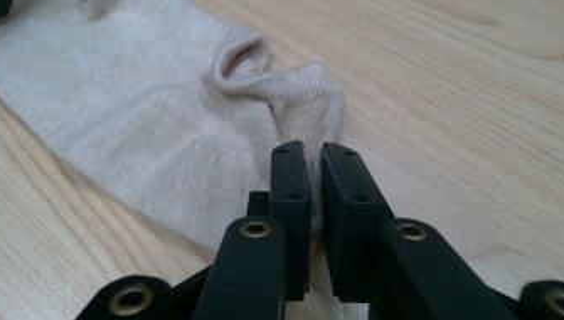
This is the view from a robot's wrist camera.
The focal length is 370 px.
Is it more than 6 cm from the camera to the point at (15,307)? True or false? true
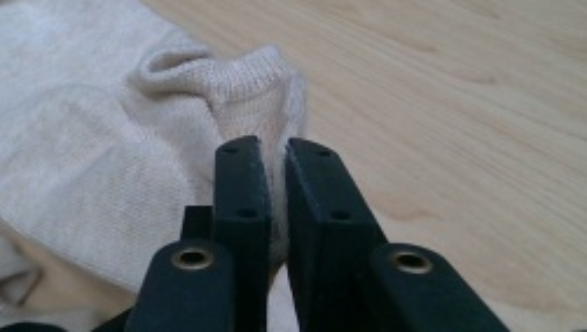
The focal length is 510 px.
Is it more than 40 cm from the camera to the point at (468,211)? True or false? false
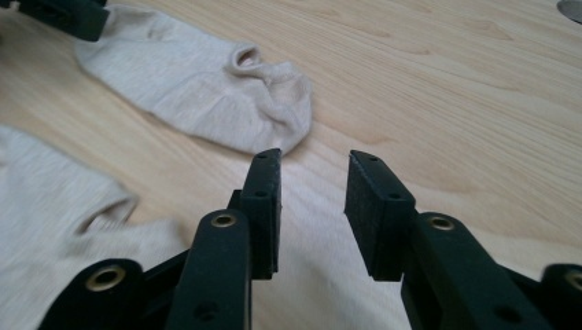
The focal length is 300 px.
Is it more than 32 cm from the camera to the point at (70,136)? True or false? false
